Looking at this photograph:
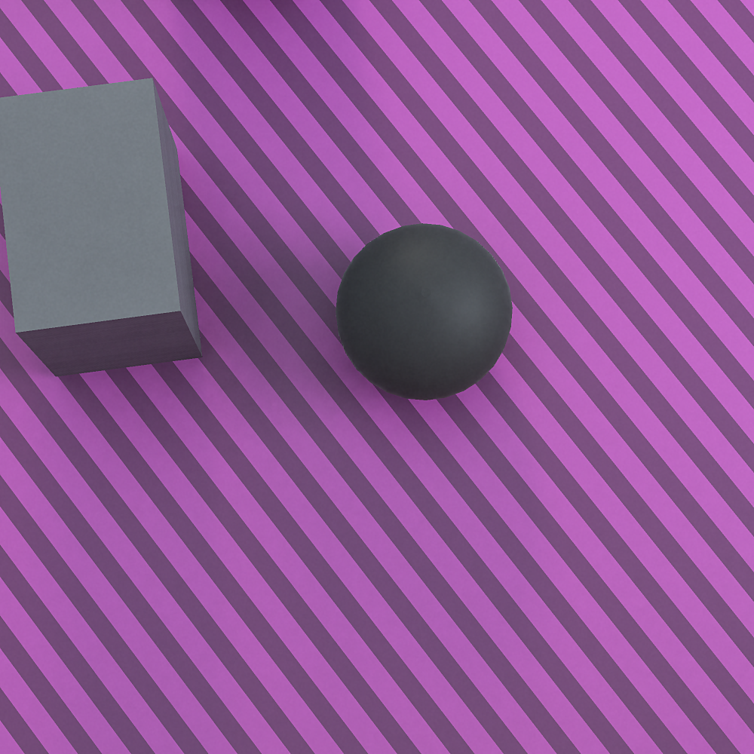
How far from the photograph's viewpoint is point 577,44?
20.27 inches

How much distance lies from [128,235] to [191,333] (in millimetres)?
33

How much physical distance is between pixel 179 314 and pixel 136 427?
0.058 metres

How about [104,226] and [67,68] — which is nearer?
[104,226]

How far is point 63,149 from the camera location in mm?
451

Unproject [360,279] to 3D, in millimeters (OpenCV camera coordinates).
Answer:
(-4, -23, 468)

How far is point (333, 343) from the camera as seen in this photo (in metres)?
0.501

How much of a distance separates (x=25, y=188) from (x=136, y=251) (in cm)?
2.9

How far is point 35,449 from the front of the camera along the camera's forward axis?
0.496m

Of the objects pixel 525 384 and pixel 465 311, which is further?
pixel 525 384

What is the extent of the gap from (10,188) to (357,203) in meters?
0.097

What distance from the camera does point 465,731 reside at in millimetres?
484

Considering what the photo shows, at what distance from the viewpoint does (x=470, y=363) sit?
46.7 centimetres

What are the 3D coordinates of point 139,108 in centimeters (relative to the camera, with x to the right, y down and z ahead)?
(-5.4, -6.1, 45.3)

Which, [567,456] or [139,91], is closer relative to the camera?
[139,91]

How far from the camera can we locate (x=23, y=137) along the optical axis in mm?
452

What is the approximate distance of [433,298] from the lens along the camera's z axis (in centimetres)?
45.9
